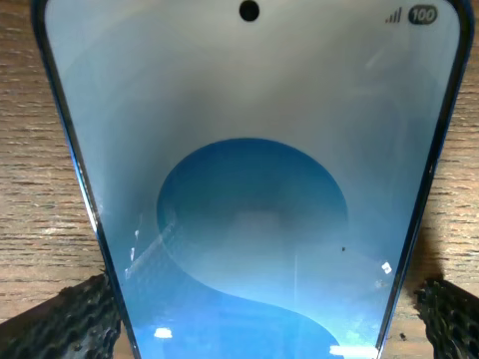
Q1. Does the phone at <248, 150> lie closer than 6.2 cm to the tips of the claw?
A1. Yes

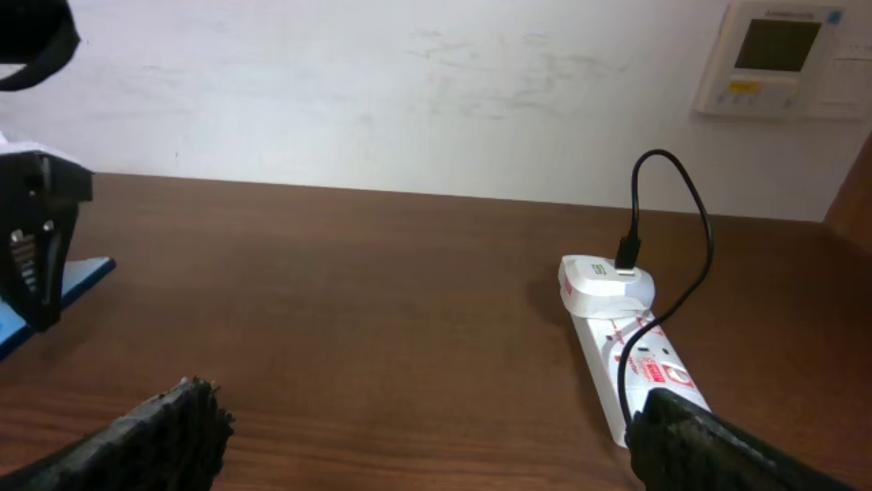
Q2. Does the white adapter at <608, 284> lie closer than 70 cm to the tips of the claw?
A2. Yes

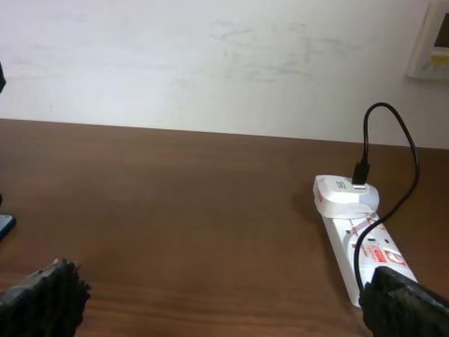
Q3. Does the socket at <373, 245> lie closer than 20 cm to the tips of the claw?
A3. No

